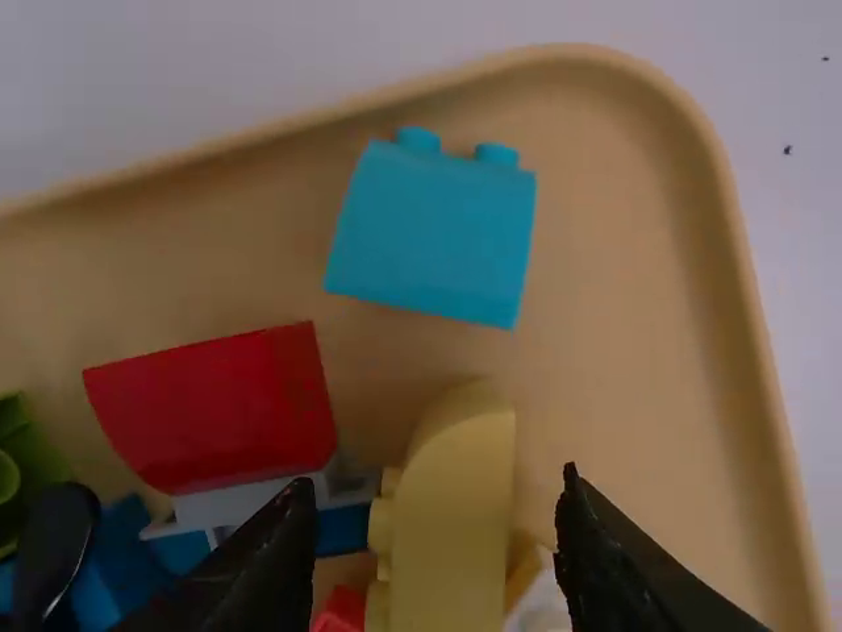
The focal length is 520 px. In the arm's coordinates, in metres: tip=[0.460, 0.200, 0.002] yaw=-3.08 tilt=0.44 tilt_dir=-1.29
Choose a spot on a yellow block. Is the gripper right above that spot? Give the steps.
Yellow block: pixel (454, 540)
Spot straight below the gripper: (434, 507)
Offset right in the picture ≈ 0.004 m
Offset up in the picture ≈ -0.003 m
Picture right, in the arm's axes = (cos(yaw), sin(yaw)) = (cos(-3.08), sin(-3.08)) = (-0.998, -0.062)
Picture up, in the arm's axes = (-sin(yaw), cos(yaw)) = (0.062, -0.998)
Move = offset right · picture right + offset up · picture up = 0.004 · (-0.998, -0.062) + (-0.003) · (0.062, -0.998) = (-0.004, 0.003) m
Target = tip + move = (0.460, 0.200) + (-0.004, 0.003) = (0.456, 0.203) m
Distance to move = √((-0.004)² + 0.003²) = 0.005 m
Lined up (within 0.02 m)? 0.005 < 0.02, so yes
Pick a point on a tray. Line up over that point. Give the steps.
Tray: pixel (684, 119)
Spot straight below the gripper: (434, 507)
Offset right in the picture ≈ 0.050 m
Offset up in the picture ≈ 0.075 m
Picture right, in the arm's axes = (cos(yaw), sin(yaw)) = (cos(-3.08), sin(-3.08)) = (-0.998, -0.062)
Picture up, in the arm's axes = (-sin(yaw), cos(yaw)) = (0.062, -0.998)
Move = offset right · picture right + offset up · picture up = 0.050 · (-0.998, -0.062) + 0.075 · (0.062, -0.998) = (-0.045, -0.078) m
Target = tip + move = (0.460, 0.200) + (-0.045, -0.078) = (0.415, 0.122) m
Distance to move = √((-0.045)² + (-0.078)²) = 0.090 m
Already lined up (within 0.02 m)? 0.090 ≥ 0.02, so no
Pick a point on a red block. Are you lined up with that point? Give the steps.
Red block: pixel (217, 402)
Spot straight below the gripper: (434, 507)
Offset right in the picture ≈ -0.039 m
Offset up in the picture ≈ 0.020 m
Picture right, in the arm's axes = (cos(yaw), sin(yaw)) = (cos(-3.08), sin(-3.08)) = (-0.998, -0.062)
Picture up, in the arm's axes = (-sin(yaw), cos(yaw)) = (0.062, -0.998)
Move = offset right · picture right + offset up · picture up = -0.039 · (-0.998, -0.062) + 0.020 · (0.062, -0.998) = (0.040, -0.018) m
Target = tip + move = (0.460, 0.200) + (0.040, -0.018) = (0.500, 0.182) m
Distance to move = √(0.040² + (-0.018)²) = 0.044 m
Lined up (within 0.02 m)? 0.044 ≥ 0.02, so no
